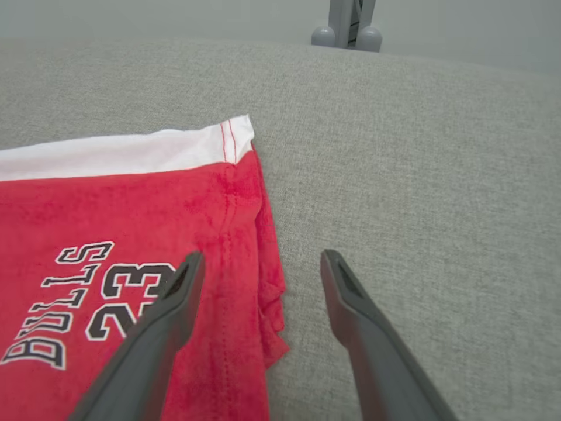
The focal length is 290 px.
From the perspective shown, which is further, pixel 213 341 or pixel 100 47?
pixel 100 47

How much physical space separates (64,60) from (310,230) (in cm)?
28.5

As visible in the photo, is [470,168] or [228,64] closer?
[470,168]

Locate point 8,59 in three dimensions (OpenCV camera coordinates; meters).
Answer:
(-0.271, -0.151, 0.258)

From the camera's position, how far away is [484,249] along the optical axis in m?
0.158

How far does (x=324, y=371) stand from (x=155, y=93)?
0.218 metres

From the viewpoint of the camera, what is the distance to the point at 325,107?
8.39 inches

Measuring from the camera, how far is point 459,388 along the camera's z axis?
0.405 ft

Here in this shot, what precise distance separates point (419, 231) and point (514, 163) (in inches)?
3.53

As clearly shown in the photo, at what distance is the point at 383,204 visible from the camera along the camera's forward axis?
0.553 feet

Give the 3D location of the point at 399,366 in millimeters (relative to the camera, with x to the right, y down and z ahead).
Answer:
(26, 34, 65)

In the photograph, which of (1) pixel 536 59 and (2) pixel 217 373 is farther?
(1) pixel 536 59

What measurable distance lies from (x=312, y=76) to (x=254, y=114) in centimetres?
6.6

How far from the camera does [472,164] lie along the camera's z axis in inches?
7.45

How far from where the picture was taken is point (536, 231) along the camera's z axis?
166 millimetres

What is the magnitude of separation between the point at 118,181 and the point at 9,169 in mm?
73

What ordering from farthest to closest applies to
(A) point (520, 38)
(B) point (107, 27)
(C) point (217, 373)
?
1. (B) point (107, 27)
2. (A) point (520, 38)
3. (C) point (217, 373)

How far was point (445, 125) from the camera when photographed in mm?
206

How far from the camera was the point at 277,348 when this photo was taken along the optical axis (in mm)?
122

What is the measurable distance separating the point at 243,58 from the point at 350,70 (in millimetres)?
93

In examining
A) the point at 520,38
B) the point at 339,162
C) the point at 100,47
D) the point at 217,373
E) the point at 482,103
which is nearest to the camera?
the point at 217,373

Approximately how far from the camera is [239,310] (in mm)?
114

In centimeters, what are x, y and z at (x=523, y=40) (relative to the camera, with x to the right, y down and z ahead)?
(33.6, -23.5, 40.8)
